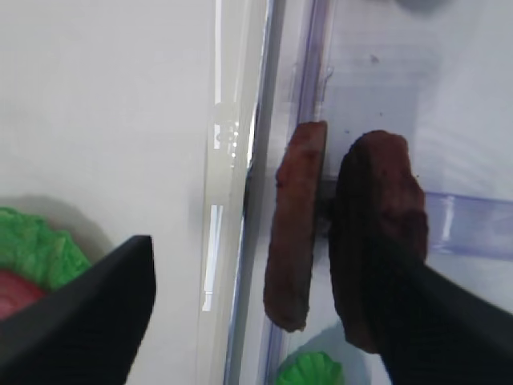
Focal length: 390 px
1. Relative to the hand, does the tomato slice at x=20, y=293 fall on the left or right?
left
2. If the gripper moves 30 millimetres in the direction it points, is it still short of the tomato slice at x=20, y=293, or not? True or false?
true
